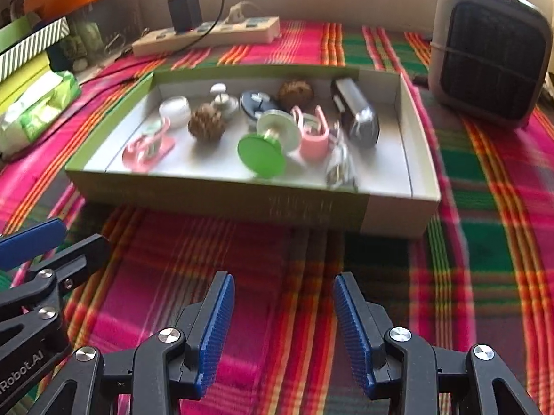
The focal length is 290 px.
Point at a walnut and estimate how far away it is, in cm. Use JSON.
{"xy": [206, 121], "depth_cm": 20.5}
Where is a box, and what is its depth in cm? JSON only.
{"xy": [198, 179], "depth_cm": 14.4}
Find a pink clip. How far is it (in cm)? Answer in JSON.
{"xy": [143, 153], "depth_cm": 19.3}
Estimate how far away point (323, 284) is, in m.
0.141
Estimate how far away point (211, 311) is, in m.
0.090
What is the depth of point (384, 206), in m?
0.137
